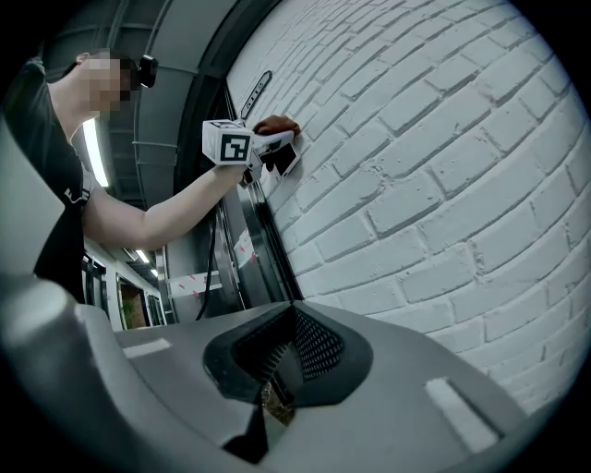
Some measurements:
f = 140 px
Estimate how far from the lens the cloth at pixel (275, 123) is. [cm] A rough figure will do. 26cm
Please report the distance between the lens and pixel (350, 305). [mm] 261mm
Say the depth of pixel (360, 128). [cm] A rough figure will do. 22cm
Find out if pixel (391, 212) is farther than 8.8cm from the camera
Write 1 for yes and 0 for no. 1
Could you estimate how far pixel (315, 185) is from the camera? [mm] 305mm
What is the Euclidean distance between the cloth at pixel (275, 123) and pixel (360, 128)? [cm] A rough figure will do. 18cm
